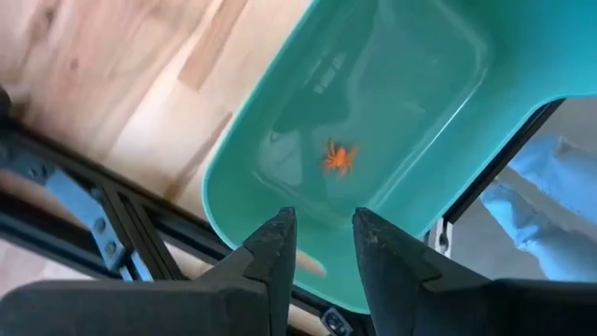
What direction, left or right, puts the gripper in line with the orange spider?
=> right
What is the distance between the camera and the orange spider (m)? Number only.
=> 0.229
